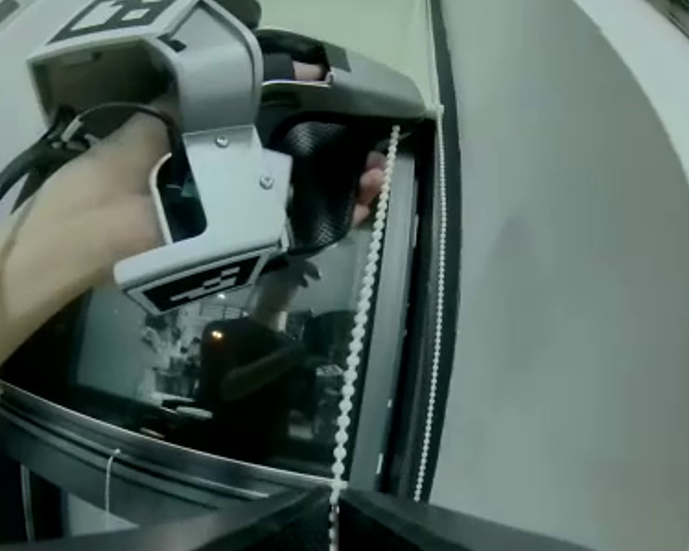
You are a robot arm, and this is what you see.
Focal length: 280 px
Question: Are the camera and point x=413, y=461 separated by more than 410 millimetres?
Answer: No.

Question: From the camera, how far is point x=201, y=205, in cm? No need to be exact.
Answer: 10 centimetres.

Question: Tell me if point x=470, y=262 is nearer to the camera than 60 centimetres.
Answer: Yes.

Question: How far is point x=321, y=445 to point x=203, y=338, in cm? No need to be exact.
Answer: 20 centimetres.

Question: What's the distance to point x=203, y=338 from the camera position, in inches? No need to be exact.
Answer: 13 inches.

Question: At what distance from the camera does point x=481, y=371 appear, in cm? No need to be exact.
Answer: 23 centimetres.

